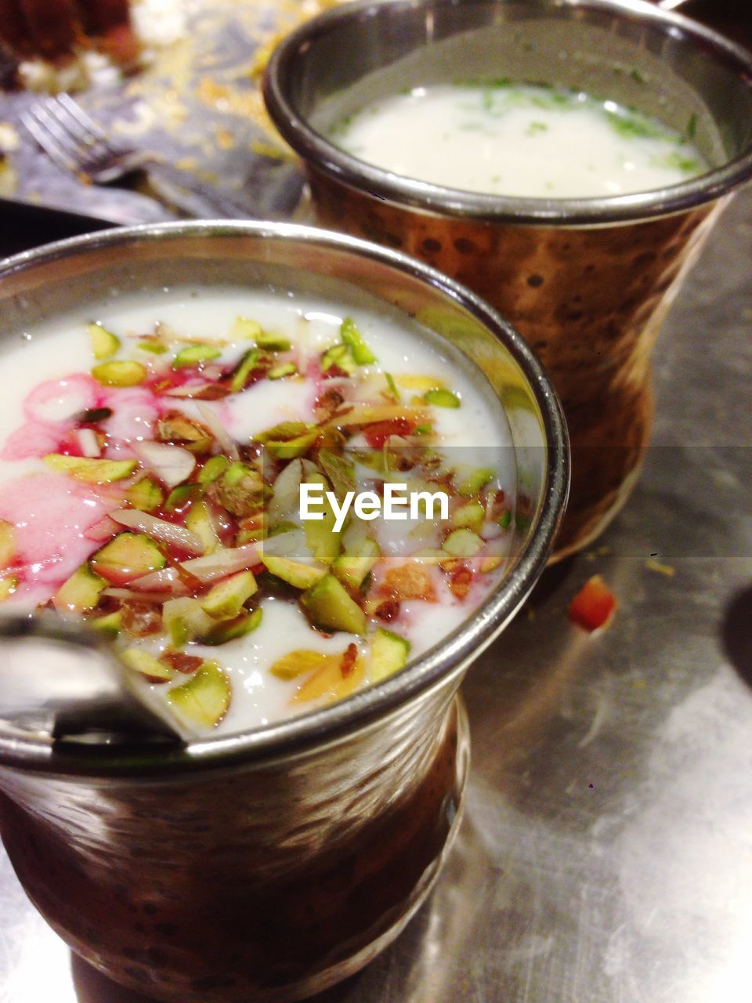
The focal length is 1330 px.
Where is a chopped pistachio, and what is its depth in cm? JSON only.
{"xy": [92, 468], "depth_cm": 18.9}
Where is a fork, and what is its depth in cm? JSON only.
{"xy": [115, 161], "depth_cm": 33.5}
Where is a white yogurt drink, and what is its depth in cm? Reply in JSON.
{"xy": [518, 140], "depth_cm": 26.9}
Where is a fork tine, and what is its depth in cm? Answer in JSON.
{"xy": [51, 138], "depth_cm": 35.0}
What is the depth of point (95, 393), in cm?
20.1
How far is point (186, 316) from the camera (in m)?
0.213
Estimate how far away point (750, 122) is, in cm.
24.2
